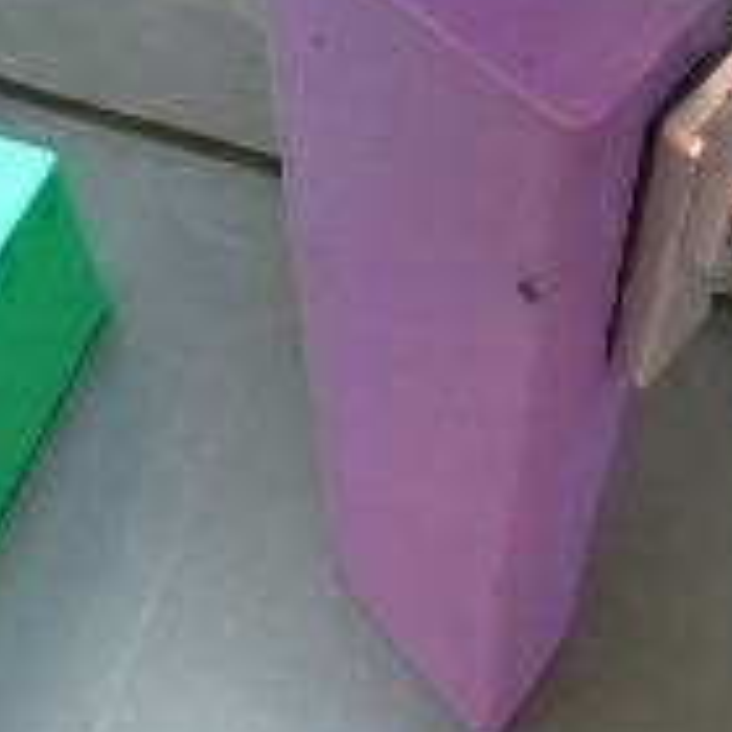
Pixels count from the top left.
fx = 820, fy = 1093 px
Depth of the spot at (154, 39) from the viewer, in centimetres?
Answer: Approx. 31.3cm.
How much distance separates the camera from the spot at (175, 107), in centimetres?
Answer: Approx. 31.4cm.
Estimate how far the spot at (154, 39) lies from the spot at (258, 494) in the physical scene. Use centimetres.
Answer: Approx. 14.5cm.
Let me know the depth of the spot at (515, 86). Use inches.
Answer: Approx. 3.7in.
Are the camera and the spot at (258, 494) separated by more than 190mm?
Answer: Yes.
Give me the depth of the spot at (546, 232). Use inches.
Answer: Approx. 4.0in.
